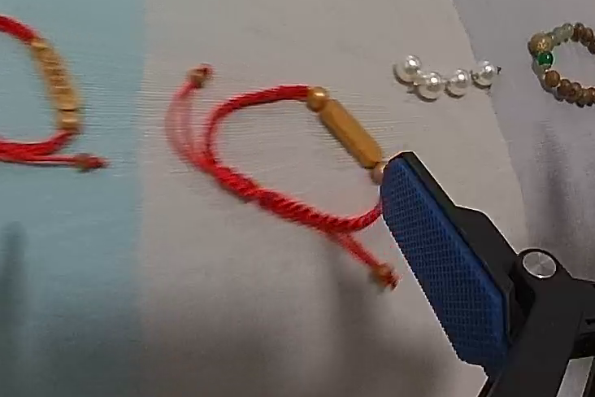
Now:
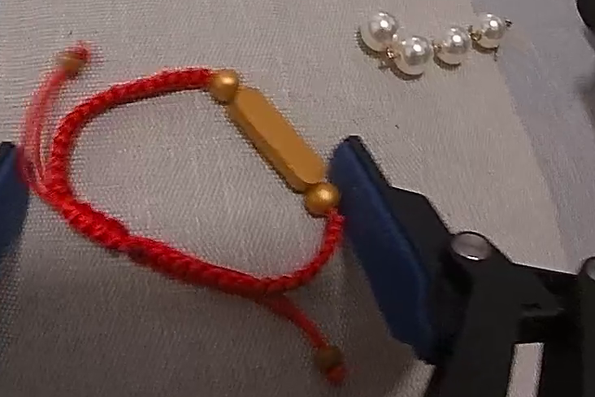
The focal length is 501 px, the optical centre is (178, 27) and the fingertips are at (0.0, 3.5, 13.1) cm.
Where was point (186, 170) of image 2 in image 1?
[291, 150]
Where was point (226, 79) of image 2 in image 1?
[318, 93]
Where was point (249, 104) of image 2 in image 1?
[335, 111]
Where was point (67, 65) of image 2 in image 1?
[195, 77]
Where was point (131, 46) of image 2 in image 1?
[239, 65]
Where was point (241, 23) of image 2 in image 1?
[314, 53]
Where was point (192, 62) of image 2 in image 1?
[292, 80]
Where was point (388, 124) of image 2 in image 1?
[415, 133]
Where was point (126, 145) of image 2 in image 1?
[250, 132]
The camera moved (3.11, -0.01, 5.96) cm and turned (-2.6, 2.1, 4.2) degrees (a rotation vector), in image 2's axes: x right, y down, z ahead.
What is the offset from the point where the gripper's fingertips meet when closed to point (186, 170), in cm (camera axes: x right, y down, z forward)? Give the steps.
In image 1: (291, 150)
Lens distortion: too large to triangulate
Depth by eye ≈ 11.4 cm
Right of the camera = (x - centre x) · depth / focal length = (186 - 178) · 11.4 / 501 = 0.2 cm
Down from the camera = (y - centre y) · depth / focal length = (170 - 27) · 11.4 / 501 = 3.3 cm
From the fingertips = (right, down, depth) - fingertips = (0.2, 3.3, 11.4) - (0.0, 3.5, 13.1) = (0.2, -0.2, -1.7) cm
Between the fingers? yes
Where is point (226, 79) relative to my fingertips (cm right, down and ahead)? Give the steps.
In image 1: (318, 93)
Lens distortion: too large to triangulate
Depth by eye ≈ 12.2 cm
Right of the camera = (x - centre x) · depth / focal length = (226 - 178) · 12.2 / 501 = 1.2 cm
Down from the camera = (y - centre y) · depth / focal length = (79 - 27) · 12.2 / 501 = 1.3 cm
From the fingertips = (right, down, depth) - fingertips = (1.2, 1.3, 12.2) - (0.0, 3.5, 13.1) = (1.2, -2.2, -0.9) cm
Between the fingers? no
